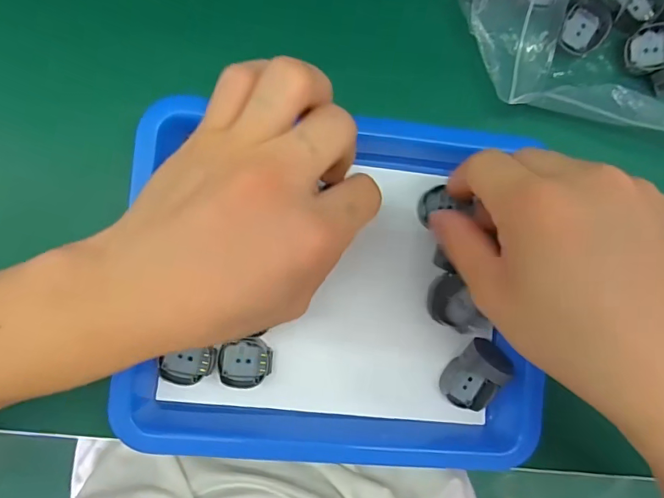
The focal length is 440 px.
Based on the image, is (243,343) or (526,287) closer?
(526,287)

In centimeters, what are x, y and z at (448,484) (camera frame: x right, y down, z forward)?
(8.8, 17.9, 33.6)

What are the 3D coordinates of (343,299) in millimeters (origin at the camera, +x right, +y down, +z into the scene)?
(6, 28, 250)

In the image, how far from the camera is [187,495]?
0.299 metres

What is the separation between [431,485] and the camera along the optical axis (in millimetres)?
331

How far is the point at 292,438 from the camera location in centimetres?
24.6

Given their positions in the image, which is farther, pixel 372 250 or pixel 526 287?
pixel 372 250

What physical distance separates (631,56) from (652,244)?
0.164 meters

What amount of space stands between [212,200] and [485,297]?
11.3 centimetres

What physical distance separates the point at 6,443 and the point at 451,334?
96.3cm

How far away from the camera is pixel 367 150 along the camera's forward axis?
0.244 m

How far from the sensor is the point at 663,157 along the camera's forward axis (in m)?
0.285

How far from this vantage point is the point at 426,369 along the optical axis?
0.249m

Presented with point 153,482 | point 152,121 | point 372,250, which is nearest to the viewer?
point 152,121

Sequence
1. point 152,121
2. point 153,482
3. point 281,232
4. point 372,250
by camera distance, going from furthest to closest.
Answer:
point 153,482, point 372,250, point 152,121, point 281,232

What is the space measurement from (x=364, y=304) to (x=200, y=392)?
0.323 feet

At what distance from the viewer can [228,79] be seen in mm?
168

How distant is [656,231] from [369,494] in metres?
0.255

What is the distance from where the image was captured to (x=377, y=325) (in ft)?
0.825

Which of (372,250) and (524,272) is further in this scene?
(372,250)

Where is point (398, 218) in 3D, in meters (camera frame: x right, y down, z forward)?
(0.037, -0.017, 0.248)

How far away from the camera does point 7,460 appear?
83.8cm

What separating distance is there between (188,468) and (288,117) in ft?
0.861
